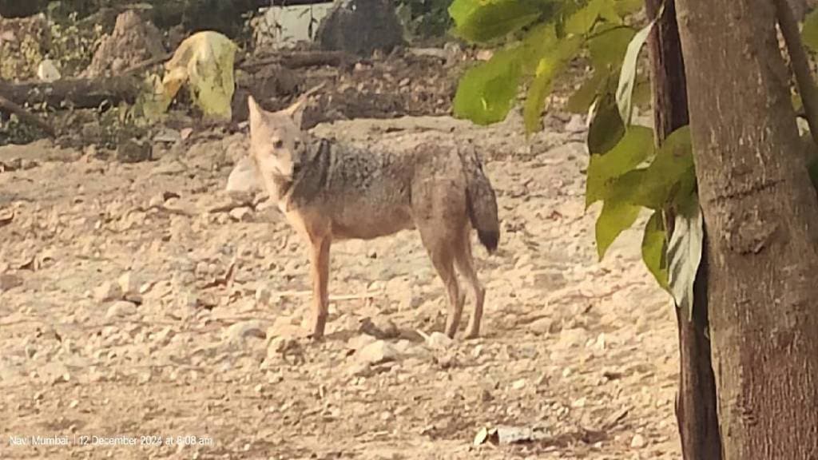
The estimate for the length of the green leaf near (684, 256) is 0.14 m.
